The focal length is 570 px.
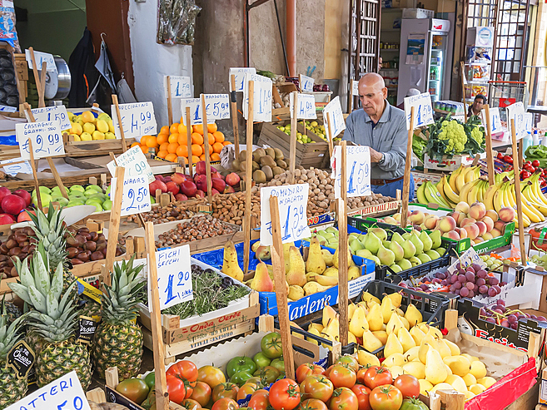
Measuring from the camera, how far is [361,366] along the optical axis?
2232 millimetres

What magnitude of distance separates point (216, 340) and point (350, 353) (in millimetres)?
583

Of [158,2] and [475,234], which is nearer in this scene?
[475,234]

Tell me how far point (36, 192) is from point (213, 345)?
145 cm

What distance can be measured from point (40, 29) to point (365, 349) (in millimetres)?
10932

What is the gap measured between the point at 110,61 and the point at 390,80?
254 inches

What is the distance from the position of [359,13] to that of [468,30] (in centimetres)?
352

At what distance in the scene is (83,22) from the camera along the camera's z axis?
414 inches

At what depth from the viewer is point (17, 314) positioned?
220cm

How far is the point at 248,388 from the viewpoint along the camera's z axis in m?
2.02

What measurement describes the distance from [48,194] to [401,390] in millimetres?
2822

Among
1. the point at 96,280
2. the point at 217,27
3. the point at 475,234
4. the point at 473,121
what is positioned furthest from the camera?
the point at 217,27

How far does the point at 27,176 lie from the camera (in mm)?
4380

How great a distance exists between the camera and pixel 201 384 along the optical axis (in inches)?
81.4

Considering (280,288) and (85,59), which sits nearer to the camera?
(280,288)

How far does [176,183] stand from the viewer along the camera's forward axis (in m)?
4.18

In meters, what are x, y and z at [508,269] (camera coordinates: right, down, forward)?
(1.33, 0.36, 3.19)

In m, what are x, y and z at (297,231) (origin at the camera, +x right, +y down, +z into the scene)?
(0.10, 0.11, 2.30)

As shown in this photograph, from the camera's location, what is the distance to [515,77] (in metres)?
13.1

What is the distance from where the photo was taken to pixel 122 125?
411 cm

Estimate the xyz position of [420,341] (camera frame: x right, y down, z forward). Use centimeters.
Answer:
(65, 60, 248)

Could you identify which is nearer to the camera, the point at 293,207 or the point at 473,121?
the point at 293,207

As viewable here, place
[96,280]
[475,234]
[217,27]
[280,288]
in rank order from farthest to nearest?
[217,27]
[475,234]
[96,280]
[280,288]
